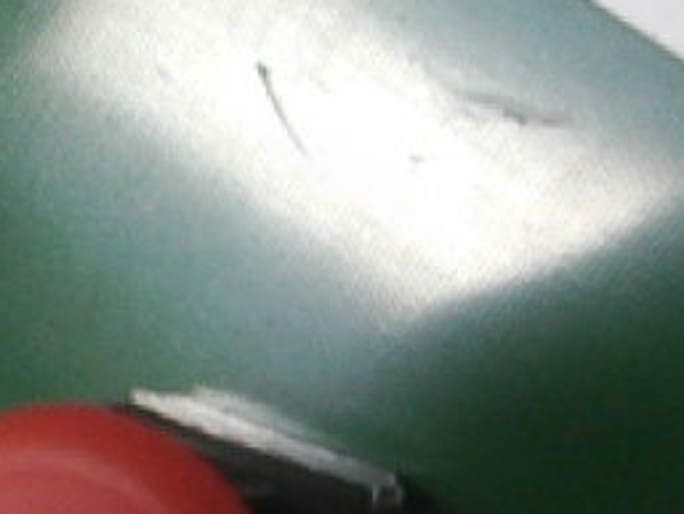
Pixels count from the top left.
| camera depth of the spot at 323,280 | 17.5 cm |
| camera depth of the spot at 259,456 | 16.4 cm |
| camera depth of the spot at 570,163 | 17.1 cm |
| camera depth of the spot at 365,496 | 16.6 cm |
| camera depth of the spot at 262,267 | 17.7 cm |
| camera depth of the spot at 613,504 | 16.6 cm |
